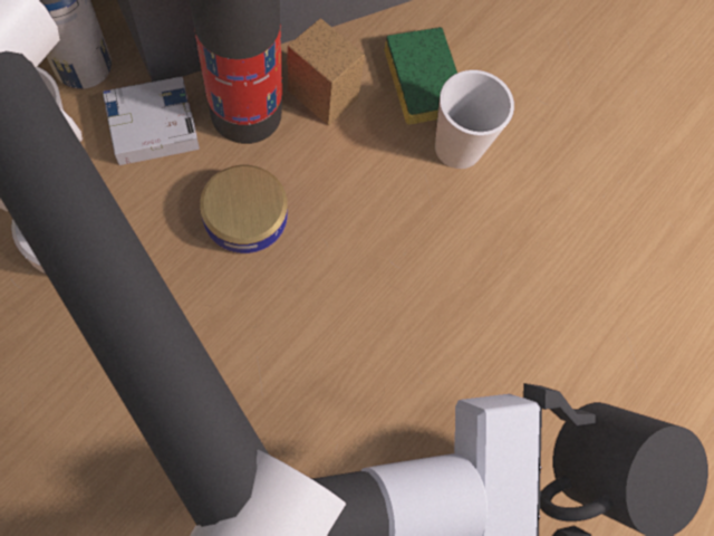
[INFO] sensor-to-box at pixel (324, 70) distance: 761 millimetres
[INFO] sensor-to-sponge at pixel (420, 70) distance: 836 millimetres
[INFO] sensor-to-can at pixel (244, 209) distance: 755 millimetres
